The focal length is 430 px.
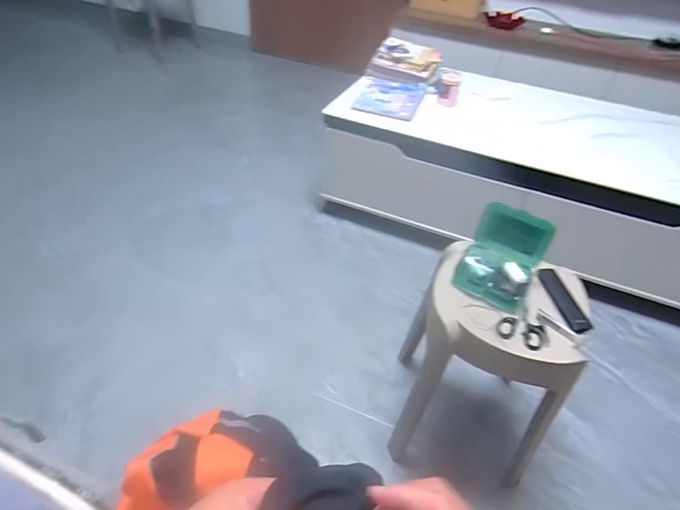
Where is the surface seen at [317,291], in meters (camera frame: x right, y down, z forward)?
(-0.072, 0.118, 1.367)

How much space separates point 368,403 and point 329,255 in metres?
0.57

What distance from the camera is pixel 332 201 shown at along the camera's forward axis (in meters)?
1.68

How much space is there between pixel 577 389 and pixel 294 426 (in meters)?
1.22

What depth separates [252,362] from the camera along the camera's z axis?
1165 mm

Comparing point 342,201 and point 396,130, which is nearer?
point 396,130

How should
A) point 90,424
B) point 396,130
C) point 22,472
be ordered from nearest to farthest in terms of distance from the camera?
point 22,472 → point 90,424 → point 396,130

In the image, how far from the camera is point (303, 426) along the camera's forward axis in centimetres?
103.4

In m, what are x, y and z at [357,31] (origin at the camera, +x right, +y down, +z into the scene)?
(0.091, -1.186, 2.256)

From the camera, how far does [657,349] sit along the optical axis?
5.166 ft

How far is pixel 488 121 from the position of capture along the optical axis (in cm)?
155.1

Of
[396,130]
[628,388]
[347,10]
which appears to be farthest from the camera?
[347,10]

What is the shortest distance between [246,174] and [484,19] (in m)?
1.52

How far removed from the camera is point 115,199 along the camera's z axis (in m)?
1.71

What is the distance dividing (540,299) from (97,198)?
165.8 centimetres

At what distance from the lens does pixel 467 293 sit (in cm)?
79.4

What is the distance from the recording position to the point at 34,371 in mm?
1091

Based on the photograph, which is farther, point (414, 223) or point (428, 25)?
point (428, 25)

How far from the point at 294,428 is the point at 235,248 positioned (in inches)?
27.88

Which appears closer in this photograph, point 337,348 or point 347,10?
point 337,348

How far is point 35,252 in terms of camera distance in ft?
4.71

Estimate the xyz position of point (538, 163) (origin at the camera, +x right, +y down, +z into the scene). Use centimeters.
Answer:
(67.5, -31.1, 145.1)

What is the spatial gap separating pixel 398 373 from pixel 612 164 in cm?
97.3
